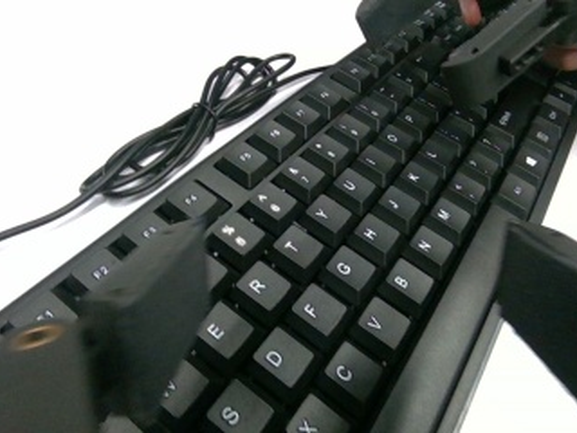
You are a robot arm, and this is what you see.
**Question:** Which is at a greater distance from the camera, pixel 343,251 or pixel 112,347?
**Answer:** pixel 343,251

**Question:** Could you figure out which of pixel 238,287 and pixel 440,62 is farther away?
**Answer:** pixel 440,62

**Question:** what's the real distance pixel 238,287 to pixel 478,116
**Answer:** 0.152 meters

